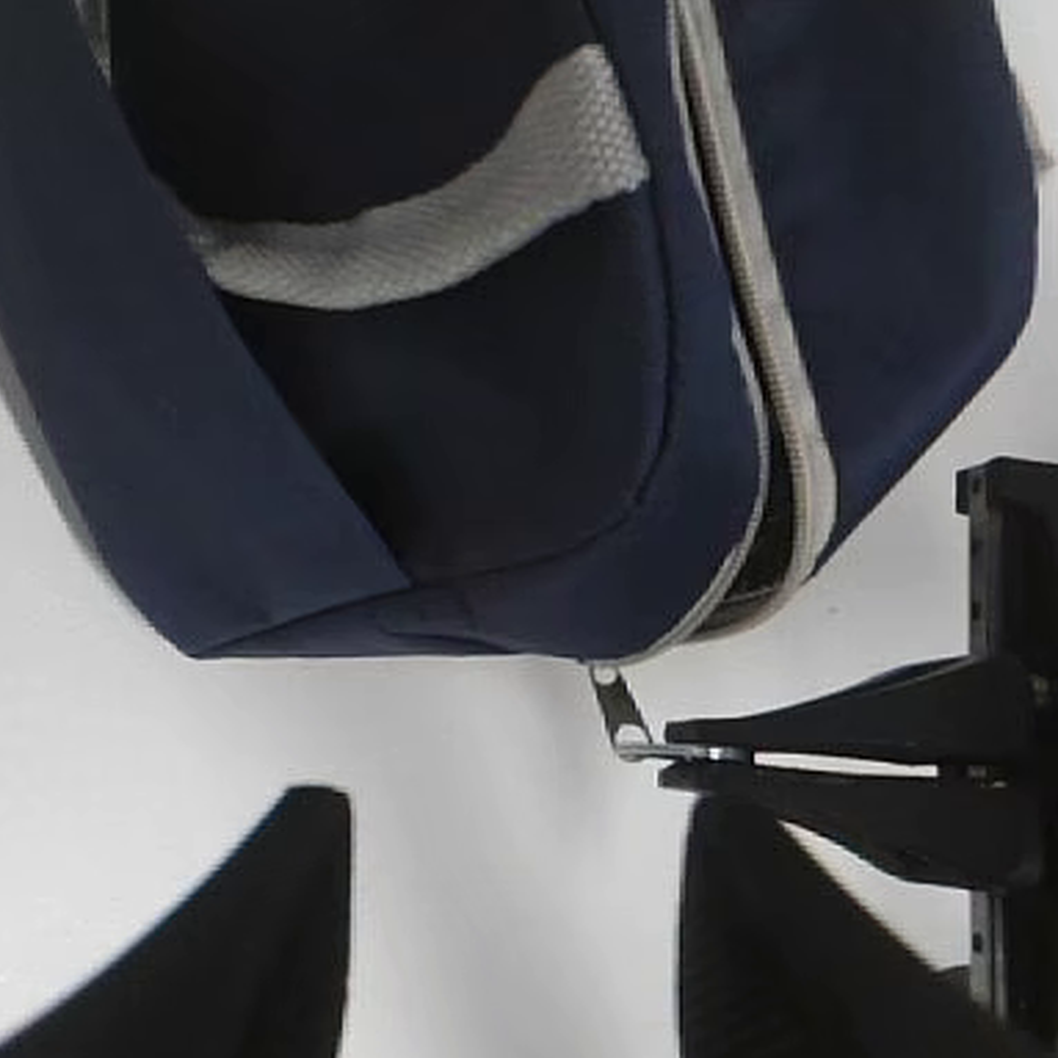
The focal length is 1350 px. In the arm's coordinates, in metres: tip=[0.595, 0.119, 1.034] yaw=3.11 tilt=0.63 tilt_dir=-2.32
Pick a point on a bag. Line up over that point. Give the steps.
Bag: at (482, 308)
Where the gripper would land: (71, 782)
Gap right in the image ≈ 0.025 m
Gap up in the image ≈ 0.080 m
Image right, in the arm's axes = (cos(yaw), sin(yaw)) = (cos(3.11), sin(3.11)) = (-1.000, 0.032)
Image up, in the arm's axes = (-sin(yaw), cos(yaw)) = (-0.032, -1.000)
Move = gap right × image right + gap up × image up = 0.025 × (-1.000, 0.032) + 0.080 × (-0.032, -1.000) = (-0.028, -0.079) m
Target = tip + move = (0.595, 0.119) + (-0.028, -0.079) = (0.567, 0.040) m
Length of the move = √((-0.028)² + (-0.079)²) = 0.084 m
Lined up before moving (within 0.02 m)? 0.084 ≥ 0.02, so no
